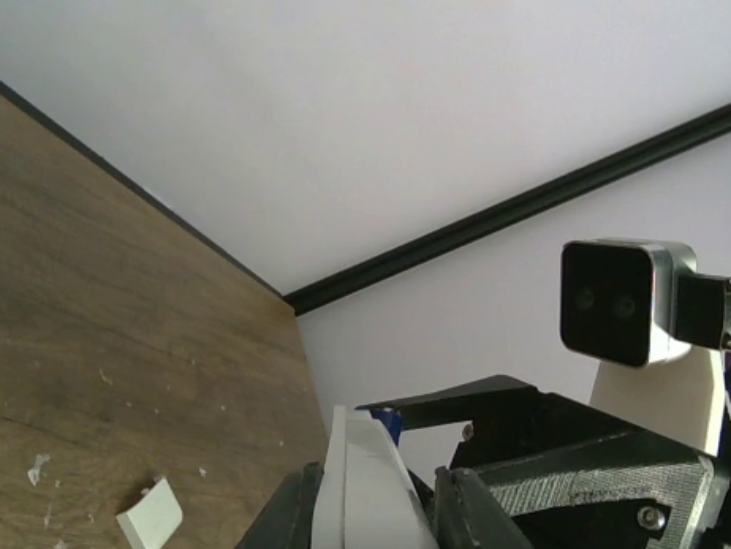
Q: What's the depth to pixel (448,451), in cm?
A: About 82.1 centimetres from the camera.
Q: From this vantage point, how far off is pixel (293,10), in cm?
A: Estimated at 53.2 centimetres.
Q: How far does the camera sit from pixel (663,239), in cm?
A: Looks like 84.2 centimetres.
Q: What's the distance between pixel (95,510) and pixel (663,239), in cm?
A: The distance is about 76.2 centimetres.
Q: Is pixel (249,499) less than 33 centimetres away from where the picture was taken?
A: No.
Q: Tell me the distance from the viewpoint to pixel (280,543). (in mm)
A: It's roughly 68 millimetres from the lens.
